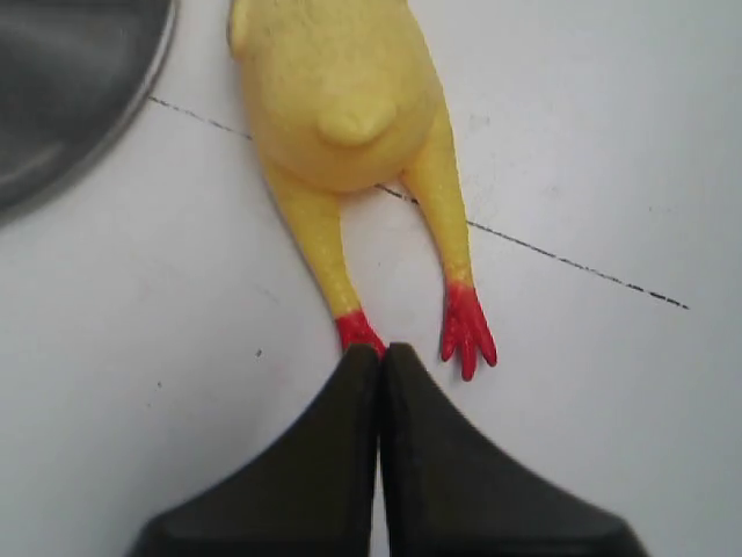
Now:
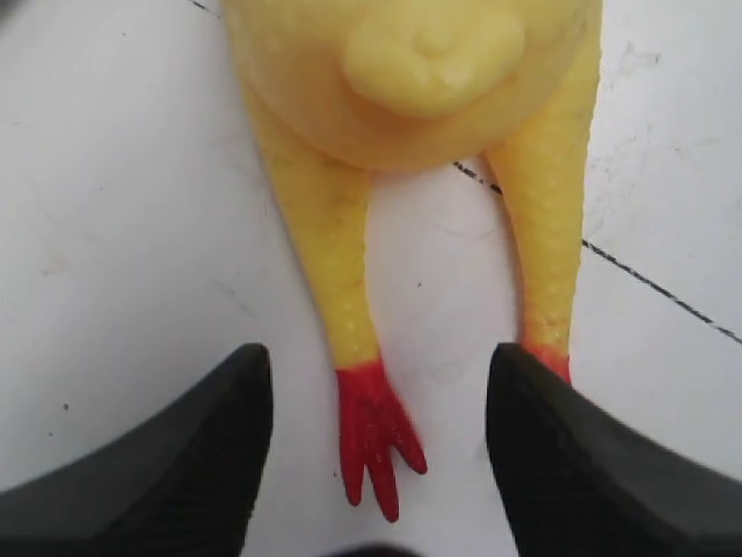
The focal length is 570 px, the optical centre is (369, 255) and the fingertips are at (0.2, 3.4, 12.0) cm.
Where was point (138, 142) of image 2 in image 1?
[195, 209]
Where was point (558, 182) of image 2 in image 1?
[443, 185]
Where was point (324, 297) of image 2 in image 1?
[322, 274]
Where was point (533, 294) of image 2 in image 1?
[445, 253]
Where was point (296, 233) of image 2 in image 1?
[300, 239]
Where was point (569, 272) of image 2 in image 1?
[462, 235]
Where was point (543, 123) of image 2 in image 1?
[426, 155]
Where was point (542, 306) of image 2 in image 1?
[451, 259]
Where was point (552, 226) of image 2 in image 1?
[446, 210]
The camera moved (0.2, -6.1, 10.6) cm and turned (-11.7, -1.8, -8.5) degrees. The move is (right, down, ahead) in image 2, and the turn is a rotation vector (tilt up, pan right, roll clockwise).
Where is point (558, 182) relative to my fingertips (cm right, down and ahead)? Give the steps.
Match in image 1: (443, 185)
Lens distortion: small
Without the rotation = (443, 185) rotated by (11.7, 1.8, 8.5) degrees = (484, 76)
Parallax in y = 76 - 182 = -106 px
Pixels from centre = 76 - 255 = -179 px
Depth = (focal length × move down - pixels from centre × move ahead) / parallax = (570 × (-6.1) - (-179) × 10.6) / (-106) = (-3477 - (-1897.4)) / (-106) = -1579.6 / (-106) = 14.9 cm
Right of the camera = (x - centre x) × depth / focal length = (558 - 369) × 14.9 / 570 = 4.9 cm
Down from the camera = (y - centre y) × depth / focal length = (182 - 255) × 14.9 / 570 = -1.9 cm
Offset = (right, down, depth) - fingertips = (4.9, -1.9, 14.9) - (0.2, 3.4, 12.0) = (4.7, -5.3, 2.9) cm
Would closing now pinch that exact spot? no
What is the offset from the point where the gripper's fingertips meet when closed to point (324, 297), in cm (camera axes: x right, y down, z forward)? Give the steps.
Match in image 1: (322, 274)
Lens distortion: small
Without the rotation = (322, 274) rotated by (11.7, 1.8, 8.5) degrees = (346, 151)
Parallax in y = 151 - 297 = -146 px
Pixels from centre = 151 - 255 = -104 px
Depth = (focal length × move down - pixels from centre × move ahead) / parallax = (570 × (-6.1) - (-104) × 10.6) / (-146) = (-3477 - (-1102.4)) / (-146) = -2374.6 / (-146) = 16.3 cm
Right of the camera = (x - centre x) × depth / focal length = (324 - 369) × 16.3 / 570 = -1.3 cm
Down from the camera = (y - centre y) × depth / focal length = (297 - 255) × 16.3 / 570 = 1.2 cm
Offset = (right, down, depth) - fingertips = (-1.3, 1.2, 16.3) - (0.2, 3.4, 12.0) = (-1.5, -2.2, 4.3) cm
Would closing now pinch that exact spot? no
